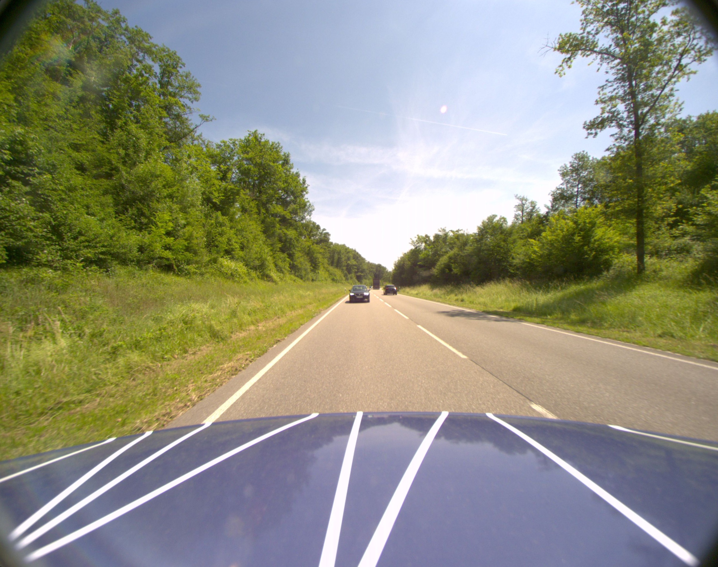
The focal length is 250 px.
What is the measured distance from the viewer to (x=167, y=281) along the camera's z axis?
1206cm

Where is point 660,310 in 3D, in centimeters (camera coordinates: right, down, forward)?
(1096, 89, 921)

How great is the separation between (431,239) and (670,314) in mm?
51031

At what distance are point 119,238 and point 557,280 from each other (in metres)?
24.5

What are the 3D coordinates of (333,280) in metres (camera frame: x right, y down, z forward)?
(-8.43, -1.90, 77.55)

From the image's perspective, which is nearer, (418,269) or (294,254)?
(294,254)

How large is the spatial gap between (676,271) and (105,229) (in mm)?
25865

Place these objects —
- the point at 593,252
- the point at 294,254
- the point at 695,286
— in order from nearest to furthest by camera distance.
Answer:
the point at 695,286, the point at 593,252, the point at 294,254

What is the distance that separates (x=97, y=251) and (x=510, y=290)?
76.5 ft

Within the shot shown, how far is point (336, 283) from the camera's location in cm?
7791

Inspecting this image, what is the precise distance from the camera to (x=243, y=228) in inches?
981

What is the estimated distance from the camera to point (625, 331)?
26.4 feet

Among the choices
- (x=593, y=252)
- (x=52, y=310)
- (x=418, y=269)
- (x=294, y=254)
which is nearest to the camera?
(x=52, y=310)

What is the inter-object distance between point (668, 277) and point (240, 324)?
1892 cm

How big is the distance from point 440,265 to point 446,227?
14199mm

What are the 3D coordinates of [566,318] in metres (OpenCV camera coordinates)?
(8.90, 1.40, 10.87)

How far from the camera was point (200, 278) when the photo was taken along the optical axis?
15459mm

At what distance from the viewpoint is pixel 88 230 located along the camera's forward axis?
865 centimetres

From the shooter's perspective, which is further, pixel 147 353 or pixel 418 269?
pixel 418 269

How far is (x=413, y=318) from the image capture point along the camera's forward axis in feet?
39.4

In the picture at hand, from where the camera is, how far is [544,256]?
59.8ft

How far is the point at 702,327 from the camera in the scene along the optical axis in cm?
749

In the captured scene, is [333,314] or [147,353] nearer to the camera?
[147,353]
